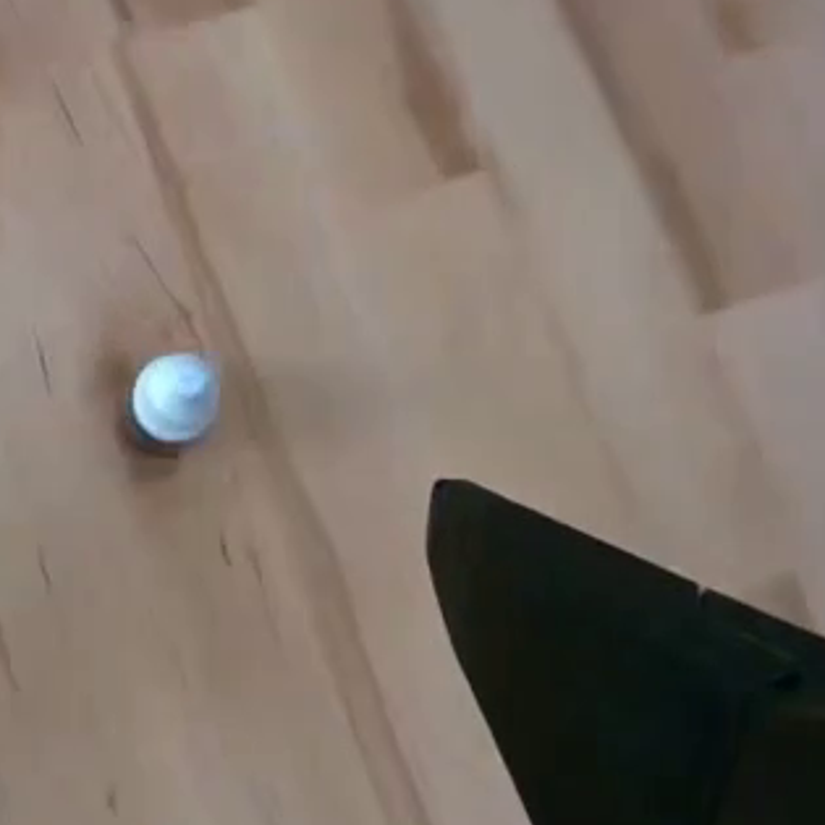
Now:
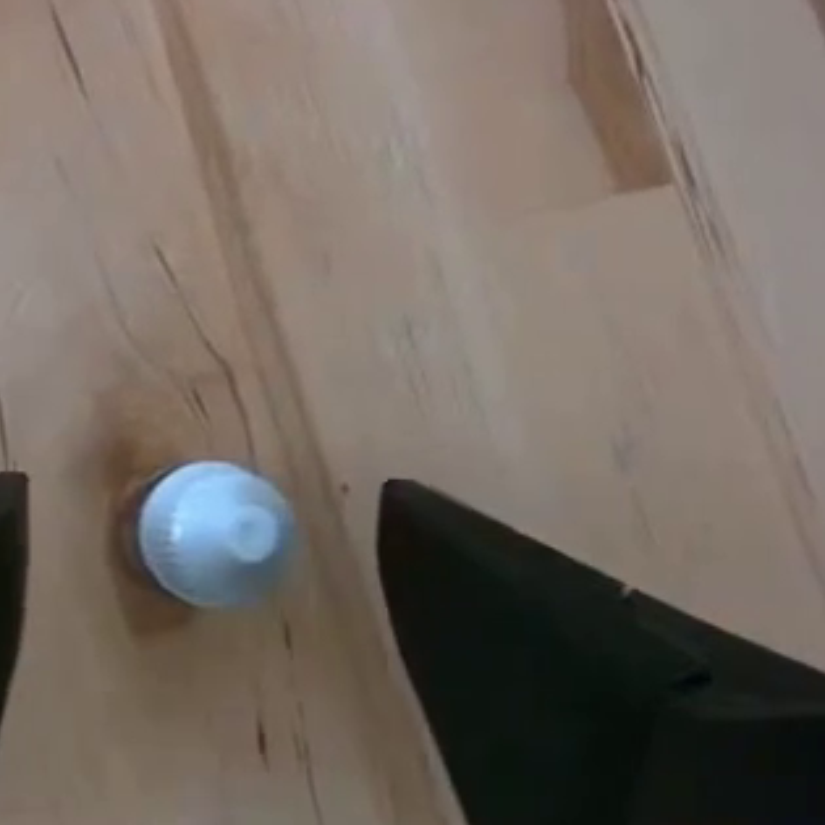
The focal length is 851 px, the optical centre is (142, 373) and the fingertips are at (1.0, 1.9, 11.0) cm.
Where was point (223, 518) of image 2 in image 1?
[173, 378]
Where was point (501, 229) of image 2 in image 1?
[365, 211]
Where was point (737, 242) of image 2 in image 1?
[530, 212]
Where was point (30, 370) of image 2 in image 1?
[57, 323]
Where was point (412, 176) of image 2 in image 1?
[303, 180]
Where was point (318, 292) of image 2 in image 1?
[243, 262]
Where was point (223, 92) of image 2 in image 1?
[172, 134]
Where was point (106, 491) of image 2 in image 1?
[111, 397]
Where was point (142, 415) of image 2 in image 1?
[132, 347]
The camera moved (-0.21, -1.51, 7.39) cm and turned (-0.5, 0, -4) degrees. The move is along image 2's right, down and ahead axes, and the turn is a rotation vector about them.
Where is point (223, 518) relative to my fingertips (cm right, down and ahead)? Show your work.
Same point in image 1: (173, 378)
Lens distortion: small
Corrected for the turn = (173, 378) rotated by (0.5, 0, 4) degrees = (173, 373)
Disparity in y = 373 - 518 = -145 px
Pixels from centre = 373 - 373 = 0 px
Depth = (focal length × move down - pixels from centre × move ahead) / disparity = (851 × (-1.51) - 0 × 7.39) / (-145) = (-1285.01 - 0) / (-145) = -1285.01 / (-145) = 8.9 cm
Right of the camera = (x - centre x) × depth / focal length = (223 - 142) × 8.9 / 851 = 0.8 cm
Down from the camera = (y - centre y) × depth / focal length = (518 - 373) × 8.9 / 851 = 1.5 cm
From the fingertips = (right, down, depth) - fingertips = (0.8, 1.5, 8.9) - (1.0, 1.9, 11.0) = (-0.2, -0.4, -2.1) cm
Between the fingers? maybe
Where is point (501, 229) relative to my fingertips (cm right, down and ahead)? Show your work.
Same point in image 1: (365, 211)
Lens distortion: small
Corrected for the turn = (365, 211) rotated by (0.5, 0, 4) degrees = (376, 219)
Disparity in x = 376 - 501 = -125 px
Pixels from centre = 376 - 142 = 234 px
Depth = (focal length × move right - pixels from centre × move ahead) / disparity = (851 × (-0.21) - 234 × 7.39) / (-125) = (-178.71 - 1729.26) / (-125) = -1907.97 / (-125) = 15.3 cm
Right of the camera = (x - centre x) × depth / focal length = (501 - 142) × 15.3 / 851 = 6.5 cm
Down from the camera = (y - centre y) × depth / focal length = (229 - 373) × 15.3 / 851 = -2.6 cm
From the fingertips = (right, down, depth) - fingertips = (6.5, -2.6, 15.3) - (1.0, 1.9, 11.0) = (5.5, -4.5, 4.3) cm
Between the fingers? no
